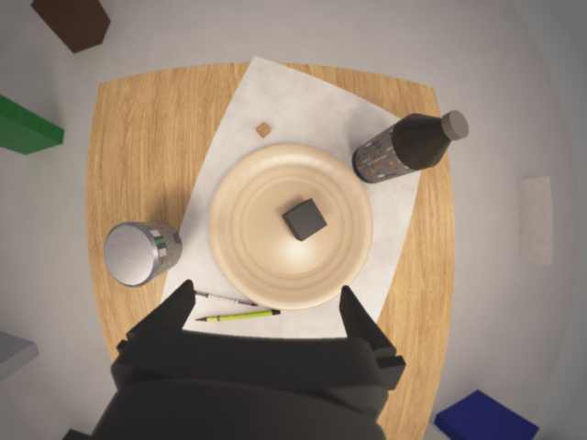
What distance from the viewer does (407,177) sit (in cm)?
40.7

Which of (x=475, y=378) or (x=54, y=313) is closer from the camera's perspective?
(x=54, y=313)

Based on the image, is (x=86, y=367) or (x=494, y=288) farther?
(x=494, y=288)

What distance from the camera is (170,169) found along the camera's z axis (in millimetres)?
337

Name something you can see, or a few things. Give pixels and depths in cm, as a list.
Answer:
- pencil (240, 315): 34.4 cm
- pen (225, 299): 34.2 cm
- bottle (408, 146): 24.4 cm
- cube (304, 220): 32.4 cm
- can (141, 251): 22.7 cm
- plate (268, 239): 35.8 cm

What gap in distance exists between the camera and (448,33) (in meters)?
1.31

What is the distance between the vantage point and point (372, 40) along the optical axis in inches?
45.79

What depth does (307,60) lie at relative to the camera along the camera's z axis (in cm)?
108.6

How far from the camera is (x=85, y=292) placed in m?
0.87

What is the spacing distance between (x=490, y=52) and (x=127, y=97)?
111.43 inches

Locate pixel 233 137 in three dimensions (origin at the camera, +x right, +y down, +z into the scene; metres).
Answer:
(-0.092, -0.125, 0.353)

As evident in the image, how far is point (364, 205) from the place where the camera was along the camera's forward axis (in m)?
0.37

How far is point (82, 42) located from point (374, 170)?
171.6 centimetres

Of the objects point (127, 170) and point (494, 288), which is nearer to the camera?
point (127, 170)

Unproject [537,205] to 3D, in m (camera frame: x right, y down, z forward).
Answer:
(1.873, -0.109, 1.222)

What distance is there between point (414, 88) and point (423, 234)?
301mm

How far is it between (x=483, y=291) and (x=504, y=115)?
1.47 m

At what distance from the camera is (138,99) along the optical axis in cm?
32.4
